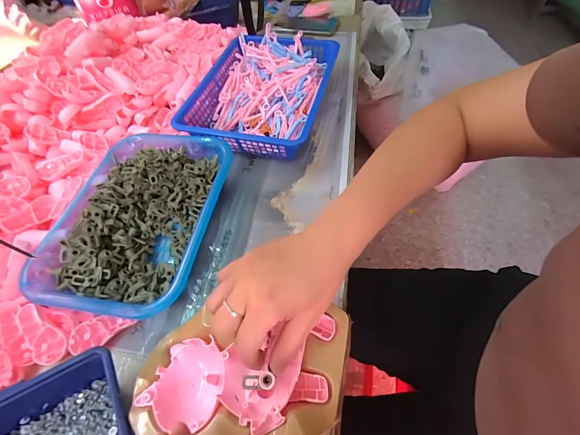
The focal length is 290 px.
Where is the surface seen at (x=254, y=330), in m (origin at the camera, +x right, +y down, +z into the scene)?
(-0.026, 0.084, 0.214)

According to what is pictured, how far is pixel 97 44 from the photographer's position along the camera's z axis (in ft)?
1.713

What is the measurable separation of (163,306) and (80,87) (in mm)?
433

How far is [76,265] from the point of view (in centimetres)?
32.0

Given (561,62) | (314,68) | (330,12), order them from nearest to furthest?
(561,62) → (314,68) → (330,12)

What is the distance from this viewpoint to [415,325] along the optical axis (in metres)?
0.437

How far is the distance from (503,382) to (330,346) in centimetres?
17.6

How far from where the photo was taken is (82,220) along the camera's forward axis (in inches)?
13.59

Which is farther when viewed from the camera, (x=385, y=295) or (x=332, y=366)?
(x=385, y=295)

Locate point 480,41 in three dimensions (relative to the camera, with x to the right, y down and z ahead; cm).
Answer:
(55.7, -51.6, 84.4)

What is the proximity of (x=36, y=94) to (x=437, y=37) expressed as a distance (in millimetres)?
1079

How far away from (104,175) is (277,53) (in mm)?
367

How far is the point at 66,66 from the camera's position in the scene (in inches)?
19.31

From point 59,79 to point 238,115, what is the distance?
28.5cm

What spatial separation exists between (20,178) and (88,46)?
10.84 inches

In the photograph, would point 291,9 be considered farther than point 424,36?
No

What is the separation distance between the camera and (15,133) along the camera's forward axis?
446 mm

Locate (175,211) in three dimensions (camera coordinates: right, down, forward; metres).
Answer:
(-0.158, -0.008, 0.399)

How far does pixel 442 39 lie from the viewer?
3.109 ft

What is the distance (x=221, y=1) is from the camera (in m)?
0.715

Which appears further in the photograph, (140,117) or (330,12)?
(330,12)

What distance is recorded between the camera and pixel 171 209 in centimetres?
39.8

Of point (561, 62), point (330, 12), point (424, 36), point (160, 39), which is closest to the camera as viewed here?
point (561, 62)
